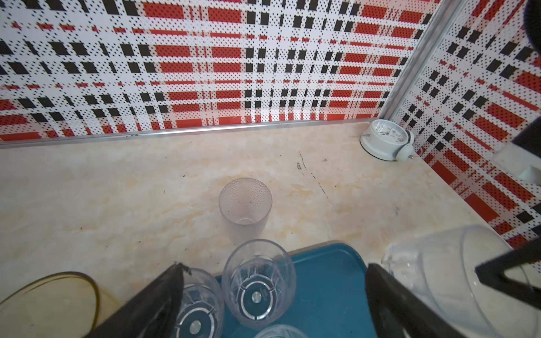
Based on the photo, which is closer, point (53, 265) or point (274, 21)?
point (53, 265)

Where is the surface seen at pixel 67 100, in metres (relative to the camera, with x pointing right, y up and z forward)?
(-0.459, 0.138, 0.423)

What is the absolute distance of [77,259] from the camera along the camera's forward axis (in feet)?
0.944

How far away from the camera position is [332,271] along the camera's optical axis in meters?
0.319

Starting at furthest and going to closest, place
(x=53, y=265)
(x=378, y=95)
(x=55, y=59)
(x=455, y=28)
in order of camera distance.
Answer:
(x=378, y=95)
(x=455, y=28)
(x=55, y=59)
(x=53, y=265)

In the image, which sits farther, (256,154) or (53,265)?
(256,154)

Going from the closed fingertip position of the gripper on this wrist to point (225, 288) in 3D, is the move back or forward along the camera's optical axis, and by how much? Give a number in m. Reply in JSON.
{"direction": "forward", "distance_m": 0.115}

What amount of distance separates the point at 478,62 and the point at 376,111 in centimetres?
26.9

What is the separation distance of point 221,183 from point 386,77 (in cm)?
60.0

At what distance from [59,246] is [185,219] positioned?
0.597 feet

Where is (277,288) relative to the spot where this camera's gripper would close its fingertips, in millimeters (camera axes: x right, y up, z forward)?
(6, -116, 182)

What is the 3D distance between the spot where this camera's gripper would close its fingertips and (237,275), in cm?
19.6

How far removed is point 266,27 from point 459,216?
60.1cm

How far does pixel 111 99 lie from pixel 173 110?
0.431ft

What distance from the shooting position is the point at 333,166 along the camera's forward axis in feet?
1.601

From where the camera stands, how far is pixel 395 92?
650 millimetres

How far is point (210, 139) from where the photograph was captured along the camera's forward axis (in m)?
0.494

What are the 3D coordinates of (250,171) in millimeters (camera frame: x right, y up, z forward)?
(-53, -9, 444)

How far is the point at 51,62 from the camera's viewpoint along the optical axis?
0.370 meters

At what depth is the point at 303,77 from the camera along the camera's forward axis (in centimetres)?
55.3

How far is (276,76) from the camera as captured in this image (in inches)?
20.84

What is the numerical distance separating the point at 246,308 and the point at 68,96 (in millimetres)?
551

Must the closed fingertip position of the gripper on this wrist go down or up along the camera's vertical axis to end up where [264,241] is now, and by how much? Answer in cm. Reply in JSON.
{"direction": "down", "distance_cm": 4.1}

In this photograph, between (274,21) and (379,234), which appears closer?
(379,234)

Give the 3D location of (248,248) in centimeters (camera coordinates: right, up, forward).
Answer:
(-3.2, -10.1, 25.1)

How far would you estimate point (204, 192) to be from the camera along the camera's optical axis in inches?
15.40

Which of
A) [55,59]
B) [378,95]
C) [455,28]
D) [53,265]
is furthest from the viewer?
[378,95]
